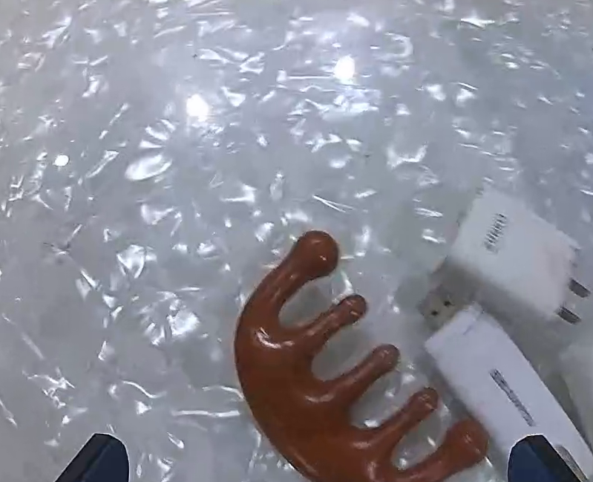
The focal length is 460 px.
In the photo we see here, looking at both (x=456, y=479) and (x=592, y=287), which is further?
(x=592, y=287)

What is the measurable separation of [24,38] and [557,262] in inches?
11.23

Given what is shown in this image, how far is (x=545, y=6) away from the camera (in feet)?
0.723

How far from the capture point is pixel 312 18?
20.8cm

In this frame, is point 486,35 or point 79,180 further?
point 486,35

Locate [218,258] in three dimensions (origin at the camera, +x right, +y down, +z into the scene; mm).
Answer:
(-30, 6, 172)

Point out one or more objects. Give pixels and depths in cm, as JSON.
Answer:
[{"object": "shiny white table", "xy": [111, 148], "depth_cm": 18.5}, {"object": "brown comb", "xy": [335, 401], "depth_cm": 13.6}, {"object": "white plug", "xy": [513, 260], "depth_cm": 14.2}, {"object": "white stick", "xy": [505, 390], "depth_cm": 13.8}]

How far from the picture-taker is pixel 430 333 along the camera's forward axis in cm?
16.3

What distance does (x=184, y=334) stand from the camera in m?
0.163

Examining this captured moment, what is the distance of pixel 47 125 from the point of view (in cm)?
19.0

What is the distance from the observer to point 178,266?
0.171 meters

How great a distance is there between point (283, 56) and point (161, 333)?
0.434 feet

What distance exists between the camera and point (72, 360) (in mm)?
159

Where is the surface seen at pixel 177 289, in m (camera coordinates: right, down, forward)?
(-0.045, 0.017, 0.168)

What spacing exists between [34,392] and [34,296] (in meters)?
0.039

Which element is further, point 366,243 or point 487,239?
point 366,243

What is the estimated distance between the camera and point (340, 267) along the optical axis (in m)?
0.171
